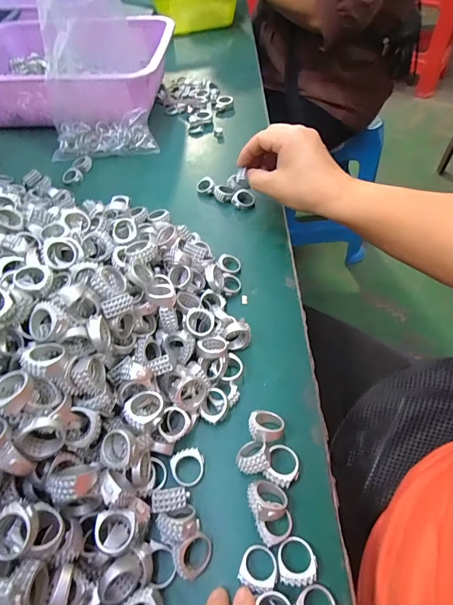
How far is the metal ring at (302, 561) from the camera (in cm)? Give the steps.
Endpoints: (296, 536), (296, 587)
True span ≈ 3.0 cm
Span in pixels = 587 − 536 = 51 px
Focal length ≈ 350 px
Distance from the camera = focal length × true span ÷ span in pixels = 350 × 3.0 ÷ 51 = 20.6 cm
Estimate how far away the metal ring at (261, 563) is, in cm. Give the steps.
Endpoints: (257, 544), (257, 594)
True span ≈ 2.9 cm
Span in pixels = 594 − 544 = 50 px
Distance from the camera = focal length × true span ÷ span in pixels = 350 × 2.9 ÷ 50 = 20.3 cm
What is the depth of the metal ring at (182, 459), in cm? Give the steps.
Endpoints: (187, 448), (187, 488)
True span ≈ 2.7 cm
Span in pixels = 488 − 448 = 40 px
Distance from the camera = focal length × true span ÷ span in pixels = 350 × 2.7 ÷ 40 = 23.6 cm
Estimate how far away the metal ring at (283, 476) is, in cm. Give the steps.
Endpoints: (281, 444), (281, 488)
True span ≈ 3.0 cm
Span in pixels = 488 − 444 = 44 px
Distance from the camera = focal length × true span ÷ span in pixels = 350 × 3.0 ÷ 44 = 23.9 cm
